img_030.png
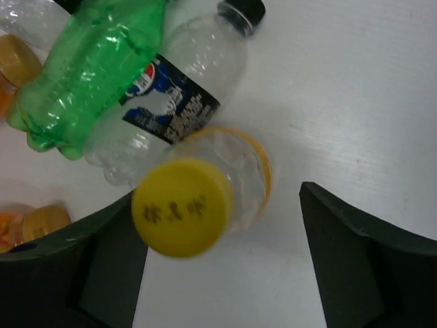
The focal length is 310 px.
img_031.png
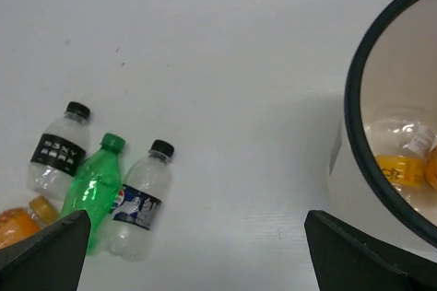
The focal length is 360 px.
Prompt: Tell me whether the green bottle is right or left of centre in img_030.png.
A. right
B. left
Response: B

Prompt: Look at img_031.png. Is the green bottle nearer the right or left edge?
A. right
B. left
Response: B

